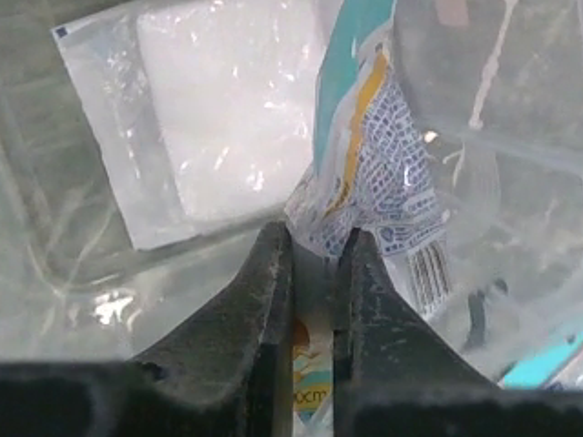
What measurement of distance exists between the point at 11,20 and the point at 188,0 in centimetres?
5.8

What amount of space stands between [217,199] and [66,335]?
0.251 ft

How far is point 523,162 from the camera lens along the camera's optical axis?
20.9cm

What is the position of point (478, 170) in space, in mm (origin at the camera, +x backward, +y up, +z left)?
(-236, 16, -63)

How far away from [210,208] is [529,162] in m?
0.113

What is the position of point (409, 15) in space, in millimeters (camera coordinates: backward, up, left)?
(-257, 75, -44)

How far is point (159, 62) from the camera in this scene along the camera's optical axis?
239 millimetres

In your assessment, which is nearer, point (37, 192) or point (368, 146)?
point (368, 146)

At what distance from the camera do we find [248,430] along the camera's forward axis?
8.4cm

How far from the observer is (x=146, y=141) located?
10.19 inches

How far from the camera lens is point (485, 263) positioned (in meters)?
0.208

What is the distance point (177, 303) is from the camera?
28.1 cm

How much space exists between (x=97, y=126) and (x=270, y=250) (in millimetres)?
142

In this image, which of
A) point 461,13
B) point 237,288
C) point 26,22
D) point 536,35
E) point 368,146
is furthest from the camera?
point 26,22

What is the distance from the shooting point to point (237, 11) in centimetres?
23.9

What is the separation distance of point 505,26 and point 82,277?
0.172m

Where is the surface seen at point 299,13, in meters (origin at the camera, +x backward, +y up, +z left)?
(-0.246, 0.072, -0.003)

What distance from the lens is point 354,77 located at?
0.153 m

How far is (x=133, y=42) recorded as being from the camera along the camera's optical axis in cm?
24.2

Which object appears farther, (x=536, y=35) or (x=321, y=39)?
(x=321, y=39)

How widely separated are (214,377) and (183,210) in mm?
191

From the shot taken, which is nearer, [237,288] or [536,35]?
[237,288]

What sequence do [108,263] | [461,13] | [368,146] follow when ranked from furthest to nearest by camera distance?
[108,263] > [461,13] > [368,146]
